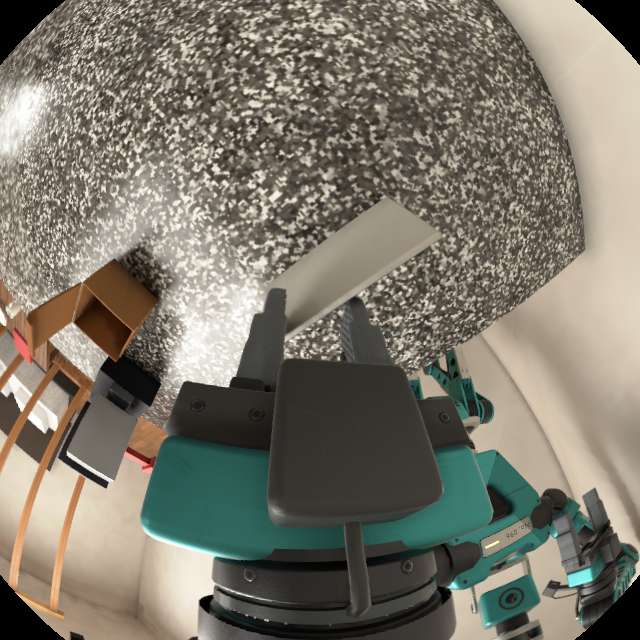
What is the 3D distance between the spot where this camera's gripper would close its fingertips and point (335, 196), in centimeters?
11.3

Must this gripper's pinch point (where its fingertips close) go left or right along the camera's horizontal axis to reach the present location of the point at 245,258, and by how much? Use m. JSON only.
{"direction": "left", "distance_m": 0.070}

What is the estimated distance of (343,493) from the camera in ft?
0.104

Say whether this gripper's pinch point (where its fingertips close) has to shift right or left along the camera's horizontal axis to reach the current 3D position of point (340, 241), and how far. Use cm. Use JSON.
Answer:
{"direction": "right", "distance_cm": 2.0}

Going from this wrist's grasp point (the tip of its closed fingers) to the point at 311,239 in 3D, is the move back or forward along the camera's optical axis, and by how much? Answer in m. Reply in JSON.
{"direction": "forward", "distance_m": 0.064}

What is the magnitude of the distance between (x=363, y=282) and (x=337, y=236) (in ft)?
0.254

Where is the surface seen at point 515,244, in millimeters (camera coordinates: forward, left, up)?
(222, -235, 91)

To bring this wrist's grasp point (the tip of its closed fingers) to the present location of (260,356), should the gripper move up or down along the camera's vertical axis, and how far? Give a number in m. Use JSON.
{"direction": "down", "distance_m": 0.021}

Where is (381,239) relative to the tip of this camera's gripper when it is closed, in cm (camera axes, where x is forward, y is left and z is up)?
(-0.9, -4.3, 4.6)

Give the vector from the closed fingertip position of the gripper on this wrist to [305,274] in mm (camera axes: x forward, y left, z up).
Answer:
(31, 8, 30)

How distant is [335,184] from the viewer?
0.632 ft

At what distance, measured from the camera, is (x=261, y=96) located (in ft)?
0.465

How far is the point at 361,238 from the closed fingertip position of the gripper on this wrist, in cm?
6.2

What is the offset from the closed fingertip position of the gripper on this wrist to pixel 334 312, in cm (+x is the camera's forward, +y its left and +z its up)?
(11.3, -2.0, 0.2)

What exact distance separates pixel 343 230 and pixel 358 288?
8.2 cm

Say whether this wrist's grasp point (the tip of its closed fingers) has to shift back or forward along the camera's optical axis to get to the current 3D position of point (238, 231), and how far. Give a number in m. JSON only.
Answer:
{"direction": "forward", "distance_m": 0.056}

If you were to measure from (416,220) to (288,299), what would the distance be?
0.106m

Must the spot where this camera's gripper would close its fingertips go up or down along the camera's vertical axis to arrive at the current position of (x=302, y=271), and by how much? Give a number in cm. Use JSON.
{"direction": "up", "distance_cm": 3.3}

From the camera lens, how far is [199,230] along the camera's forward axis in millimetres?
209

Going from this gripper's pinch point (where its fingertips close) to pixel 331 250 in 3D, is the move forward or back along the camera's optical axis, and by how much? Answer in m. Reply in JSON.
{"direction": "forward", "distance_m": 0.028}
